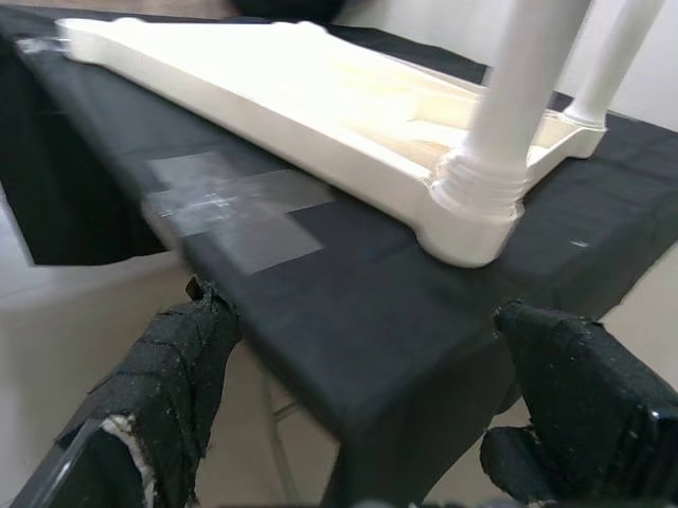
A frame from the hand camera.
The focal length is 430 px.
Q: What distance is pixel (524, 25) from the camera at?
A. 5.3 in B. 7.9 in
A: B
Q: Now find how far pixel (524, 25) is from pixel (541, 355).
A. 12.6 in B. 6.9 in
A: B
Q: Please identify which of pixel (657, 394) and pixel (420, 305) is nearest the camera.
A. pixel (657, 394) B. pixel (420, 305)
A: A
